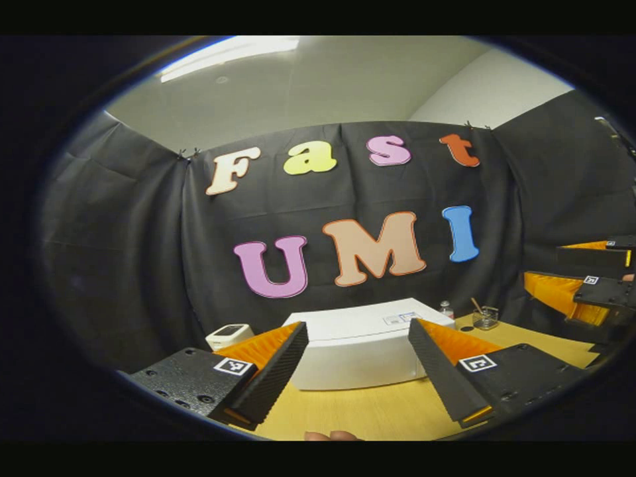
(1) the camera and the white microwave oven at (359, 348) less than 18 centimeters apart?
Solution: no
(2) the camera and pixel (497, 173) less than 50 centimeters apart?
Solution: no
(3) the camera and pixel (201, 279) less than 100 centimeters apart?
Solution: yes
(4) the camera and pixel (429, 249) less than 41 centimeters apart?
Solution: no
(5) the camera and pixel (409, 97) less than 70 centimeters apart?
Solution: no
(6) the camera and pixel (454, 380) less than 2 centimeters apart?
Solution: no
